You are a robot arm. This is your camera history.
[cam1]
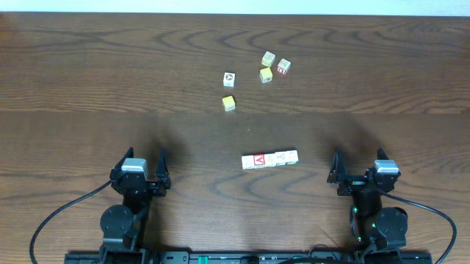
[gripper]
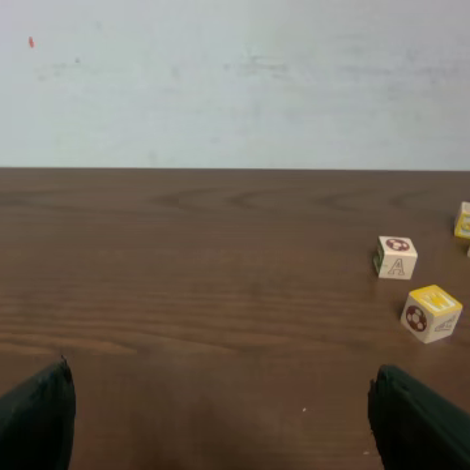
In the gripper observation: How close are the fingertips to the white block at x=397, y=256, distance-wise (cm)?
That's about 33.7 cm.
